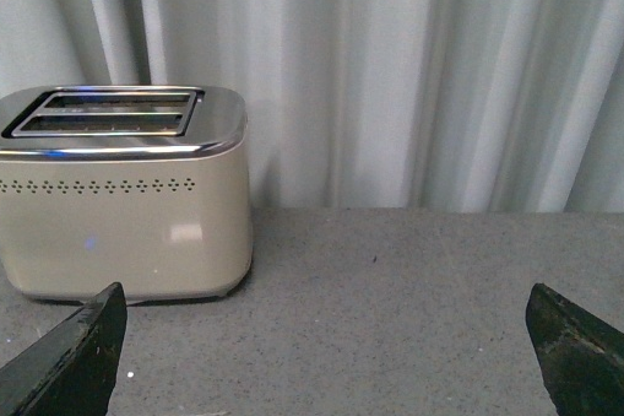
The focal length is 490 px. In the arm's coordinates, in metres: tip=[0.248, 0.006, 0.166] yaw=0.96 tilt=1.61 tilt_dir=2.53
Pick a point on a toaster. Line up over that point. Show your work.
Toaster: at (118, 194)
Going straight down, the gripper lands: below the picture
Error right in the picture ≈ -0.149 m
Error up in the picture ≈ 0.285 m
Picture right, in the arm's axes = (cos(yaw), sin(yaw)) = (cos(0.96), sin(0.96)) = (0.574, 0.819)
Picture up, in the arm's axes = (-sin(yaw), cos(yaw)) = (-0.819, 0.574)
Move = error right × picture right + error up × picture up = -0.149 × (0.574, 0.819) + 0.285 × (-0.819, 0.574) = (-0.319, 0.042) m
New position = tip + move = (0.248, 0.006) + (-0.319, 0.042) = (-0.071, 0.048) m
Distance to move = √((-0.319)² + 0.042²) = 0.322 m
Lined up before moving (within 0.02 m)? 0.322 ≥ 0.02, so no
